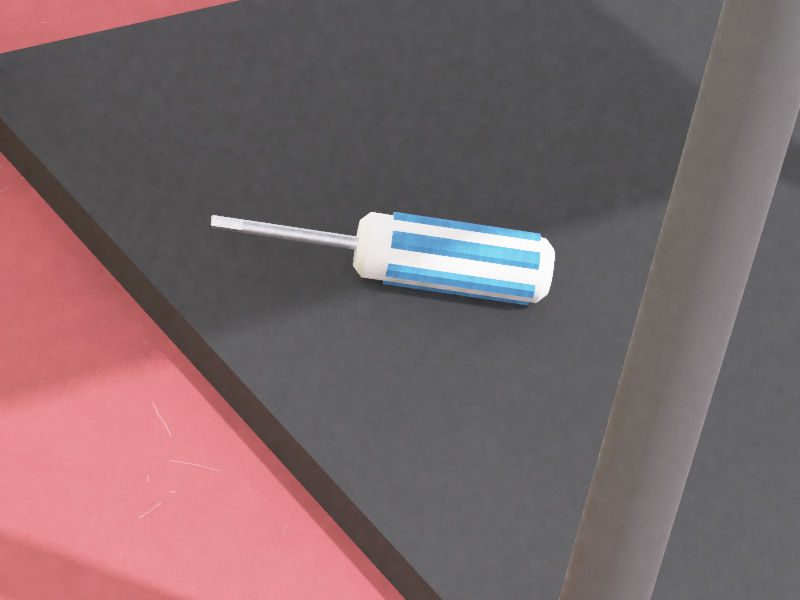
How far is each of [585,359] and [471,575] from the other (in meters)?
0.111

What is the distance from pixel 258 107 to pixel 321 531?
0.198 metres

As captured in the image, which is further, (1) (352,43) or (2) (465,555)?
(1) (352,43)

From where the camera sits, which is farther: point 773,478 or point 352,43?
point 352,43

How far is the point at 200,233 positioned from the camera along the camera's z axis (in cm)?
85.9

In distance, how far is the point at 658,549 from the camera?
0.660m

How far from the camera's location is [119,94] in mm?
914

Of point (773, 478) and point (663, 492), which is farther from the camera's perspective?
point (773, 478)

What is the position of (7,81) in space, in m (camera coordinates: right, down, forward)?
(-0.132, -0.074, 0.909)

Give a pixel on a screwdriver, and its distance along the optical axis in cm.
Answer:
(433, 254), 84.1 cm

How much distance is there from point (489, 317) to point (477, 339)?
13 mm

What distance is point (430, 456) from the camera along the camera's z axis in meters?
0.791

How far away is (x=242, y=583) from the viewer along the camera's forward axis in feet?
2.471

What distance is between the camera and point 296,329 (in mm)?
828

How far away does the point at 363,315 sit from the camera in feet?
2.752

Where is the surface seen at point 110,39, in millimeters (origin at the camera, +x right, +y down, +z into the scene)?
(-101, -91, 940)

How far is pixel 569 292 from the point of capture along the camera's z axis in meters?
0.866

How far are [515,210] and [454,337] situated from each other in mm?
76
